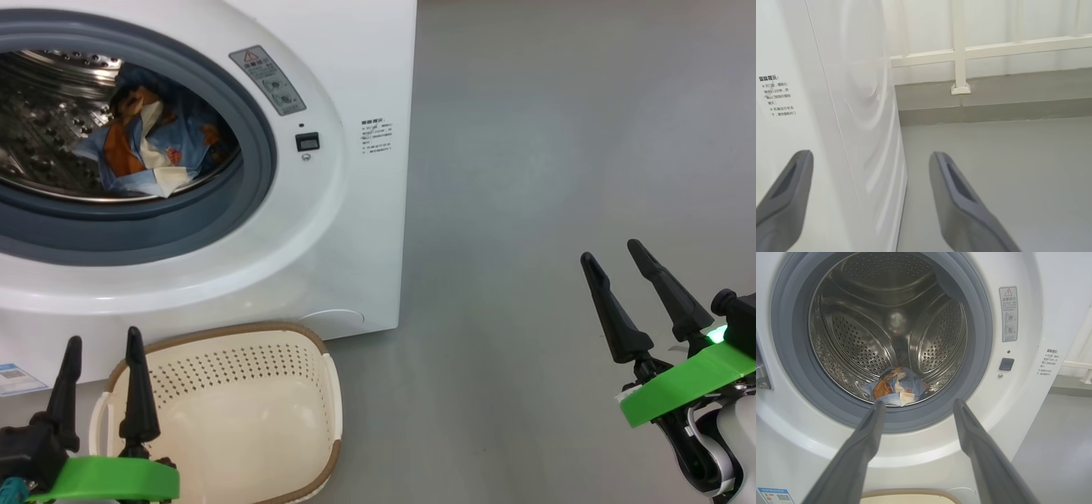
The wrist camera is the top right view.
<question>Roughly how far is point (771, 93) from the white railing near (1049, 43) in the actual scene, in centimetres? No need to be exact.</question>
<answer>111 centimetres</answer>
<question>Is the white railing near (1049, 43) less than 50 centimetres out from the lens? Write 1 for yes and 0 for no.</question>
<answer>0</answer>
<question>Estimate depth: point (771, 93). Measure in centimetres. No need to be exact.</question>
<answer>28 centimetres</answer>
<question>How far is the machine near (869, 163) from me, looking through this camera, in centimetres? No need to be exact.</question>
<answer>49 centimetres</answer>
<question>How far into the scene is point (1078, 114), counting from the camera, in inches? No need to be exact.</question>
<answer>45 inches</answer>
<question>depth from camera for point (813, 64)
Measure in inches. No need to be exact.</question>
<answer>12 inches</answer>
